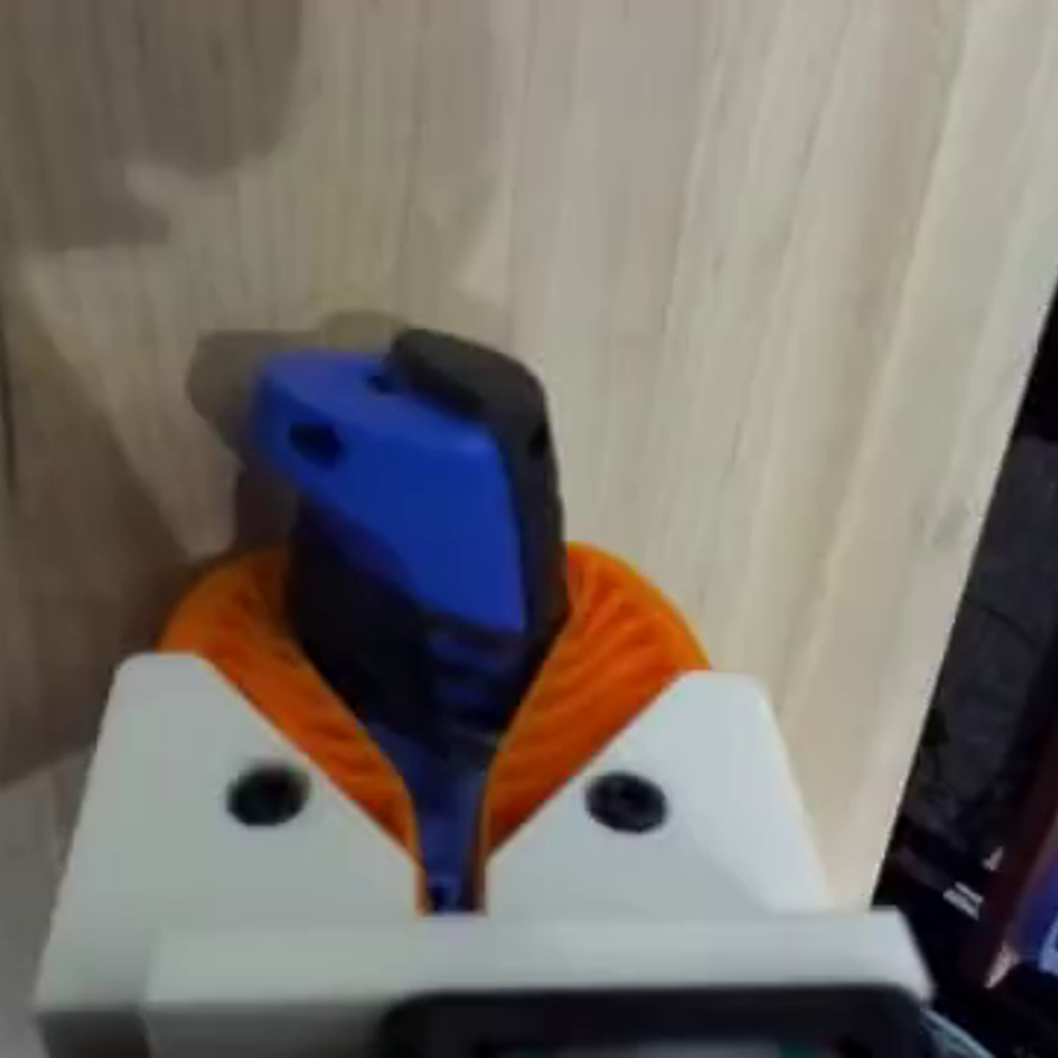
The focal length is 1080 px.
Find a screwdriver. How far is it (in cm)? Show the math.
Position in the image: (409, 574)
Edge pixels: (301, 645), (561, 596)
Size in pixels = sqrt((561 - 301)^2 + (645 - 596)^2) = 265 px
True size ≈ 4.2 cm
Depth = focal length * true size / size in pixels = 1080 * 4.2 / 265 = 17.1 cm
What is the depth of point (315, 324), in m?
0.180
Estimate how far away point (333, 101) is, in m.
0.166
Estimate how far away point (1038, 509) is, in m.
2.357
